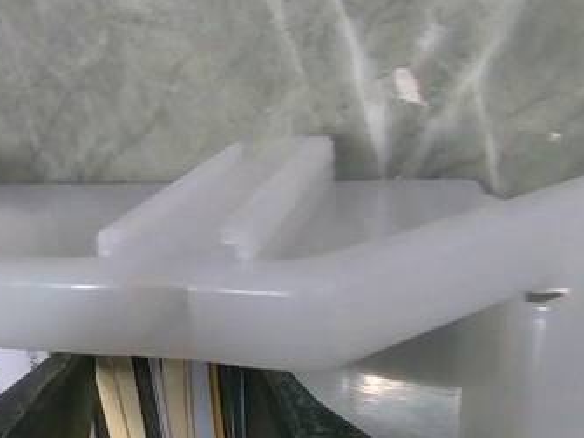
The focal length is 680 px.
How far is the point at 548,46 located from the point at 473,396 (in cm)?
6.9

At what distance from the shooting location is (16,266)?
94mm

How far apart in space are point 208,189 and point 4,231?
0.121 feet

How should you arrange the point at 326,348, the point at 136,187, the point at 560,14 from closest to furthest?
the point at 326,348 → the point at 560,14 → the point at 136,187

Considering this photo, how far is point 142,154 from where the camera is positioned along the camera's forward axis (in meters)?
0.151

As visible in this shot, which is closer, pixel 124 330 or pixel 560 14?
pixel 124 330

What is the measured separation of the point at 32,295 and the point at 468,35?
88 millimetres

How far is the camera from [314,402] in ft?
0.355

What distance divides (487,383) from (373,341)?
6.0cm

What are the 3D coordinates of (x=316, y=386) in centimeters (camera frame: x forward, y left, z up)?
(15.6, -0.5, -3.9)

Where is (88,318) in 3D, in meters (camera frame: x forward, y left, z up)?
(0.091, 0.028, -0.014)

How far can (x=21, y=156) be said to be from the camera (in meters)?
0.158

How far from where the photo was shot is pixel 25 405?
97 mm

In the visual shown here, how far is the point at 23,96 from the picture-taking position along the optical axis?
0.153 m

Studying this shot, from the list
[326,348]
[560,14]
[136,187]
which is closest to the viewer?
[326,348]

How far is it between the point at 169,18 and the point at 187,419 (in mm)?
85

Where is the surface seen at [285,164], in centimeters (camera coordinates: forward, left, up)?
(12.4, 0.2, 0.9)

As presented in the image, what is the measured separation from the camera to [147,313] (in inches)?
3.53

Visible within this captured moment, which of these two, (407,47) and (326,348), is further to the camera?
(407,47)

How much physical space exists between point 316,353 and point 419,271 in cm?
1.7

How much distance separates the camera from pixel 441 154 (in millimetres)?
137

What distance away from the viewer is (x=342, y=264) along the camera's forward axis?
0.284 ft

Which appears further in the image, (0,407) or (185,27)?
(185,27)
